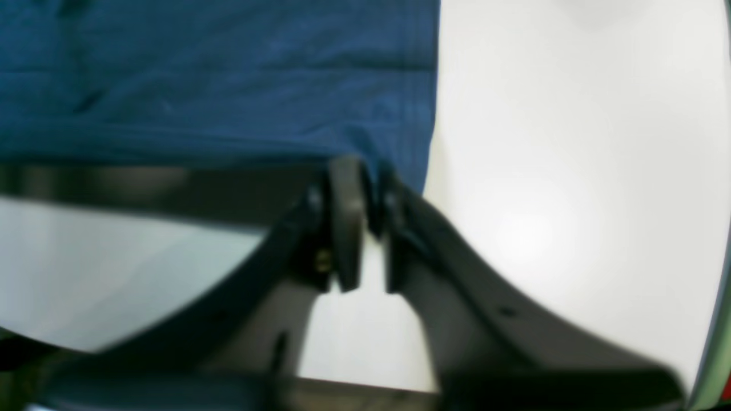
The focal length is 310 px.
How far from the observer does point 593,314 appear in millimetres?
181

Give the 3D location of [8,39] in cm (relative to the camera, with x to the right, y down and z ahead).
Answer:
(-19.5, -9.1, 16.5)

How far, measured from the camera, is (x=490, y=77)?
0.174m

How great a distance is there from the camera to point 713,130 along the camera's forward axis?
18.0cm

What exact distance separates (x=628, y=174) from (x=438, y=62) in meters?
0.127

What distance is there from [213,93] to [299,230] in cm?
12.5

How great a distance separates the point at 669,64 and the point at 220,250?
10.89 inches

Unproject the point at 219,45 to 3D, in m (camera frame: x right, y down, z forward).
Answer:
(-0.077, -0.084, 0.164)

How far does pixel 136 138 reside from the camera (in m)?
0.167

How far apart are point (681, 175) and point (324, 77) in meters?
0.213

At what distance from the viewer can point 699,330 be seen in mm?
184

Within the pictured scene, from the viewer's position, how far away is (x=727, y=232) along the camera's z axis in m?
0.182

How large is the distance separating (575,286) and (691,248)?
0.075 meters

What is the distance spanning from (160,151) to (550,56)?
221 mm

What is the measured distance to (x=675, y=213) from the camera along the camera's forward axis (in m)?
0.181

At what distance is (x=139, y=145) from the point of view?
167 mm

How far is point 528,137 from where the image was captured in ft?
0.577

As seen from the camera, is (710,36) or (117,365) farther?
(710,36)

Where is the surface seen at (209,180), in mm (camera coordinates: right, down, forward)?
(-85, -14, 170)

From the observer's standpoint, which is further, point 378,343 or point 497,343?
point 378,343

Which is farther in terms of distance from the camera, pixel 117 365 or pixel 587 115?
pixel 587 115
